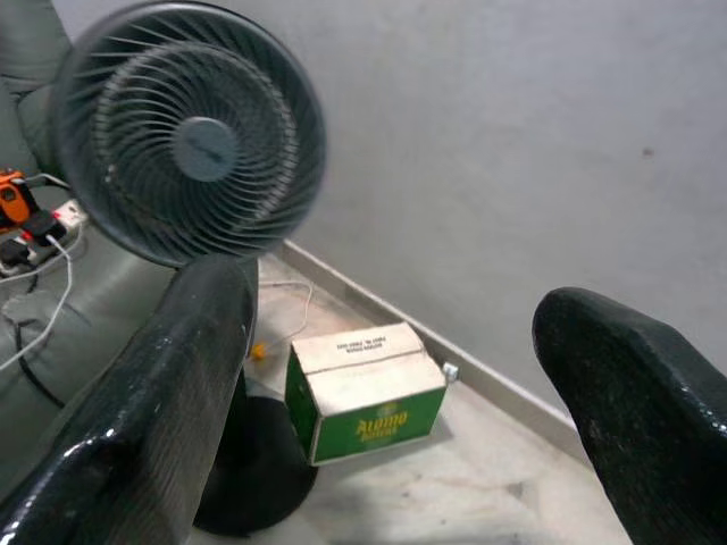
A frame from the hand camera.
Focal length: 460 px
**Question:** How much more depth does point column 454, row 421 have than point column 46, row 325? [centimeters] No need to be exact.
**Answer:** Along the optical axis, point column 454, row 421 is offset behind point column 46, row 325 by 43 centimetres.

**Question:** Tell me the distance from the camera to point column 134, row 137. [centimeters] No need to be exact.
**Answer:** Looking through the camera, point column 134, row 137 is about 43 centimetres away.

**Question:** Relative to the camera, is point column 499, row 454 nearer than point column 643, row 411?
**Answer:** Nope.

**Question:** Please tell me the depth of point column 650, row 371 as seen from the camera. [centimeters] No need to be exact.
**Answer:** The distance from the camera to point column 650, row 371 comes out to 7 centimetres.

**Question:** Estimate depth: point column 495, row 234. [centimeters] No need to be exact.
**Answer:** Measured from the camera, point column 495, row 234 is 95 centimetres away.

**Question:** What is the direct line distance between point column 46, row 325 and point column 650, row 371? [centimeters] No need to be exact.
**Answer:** The estimated distance from point column 650, row 371 to point column 46, row 325 is 76 centimetres.

